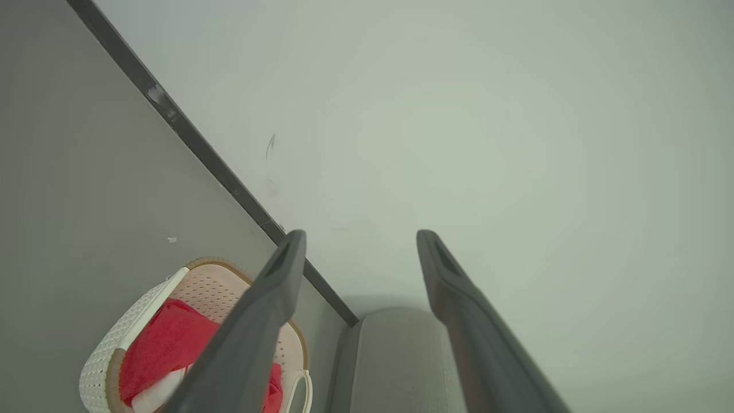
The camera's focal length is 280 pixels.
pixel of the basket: [108, 350]
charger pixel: No charger in this image
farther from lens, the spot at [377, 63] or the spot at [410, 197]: The spot at [410, 197]
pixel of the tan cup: No tan cup visible
